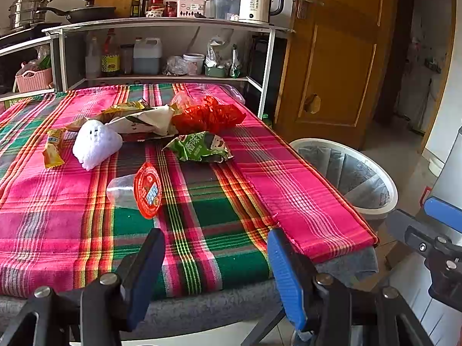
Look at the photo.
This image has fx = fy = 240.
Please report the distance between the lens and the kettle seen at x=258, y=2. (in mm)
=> 848 millimetres.
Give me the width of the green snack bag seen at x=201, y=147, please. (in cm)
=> About 3.6 centimetres.
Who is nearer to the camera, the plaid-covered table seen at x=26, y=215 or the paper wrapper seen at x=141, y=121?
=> The nearer one is the plaid-covered table.
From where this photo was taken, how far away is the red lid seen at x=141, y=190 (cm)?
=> About 18.8 centimetres from the camera.
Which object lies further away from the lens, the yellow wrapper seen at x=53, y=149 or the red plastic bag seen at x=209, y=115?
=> It would be the red plastic bag.
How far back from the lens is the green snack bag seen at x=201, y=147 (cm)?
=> The camera is 27.8 centimetres from the green snack bag seen at x=201, y=147.
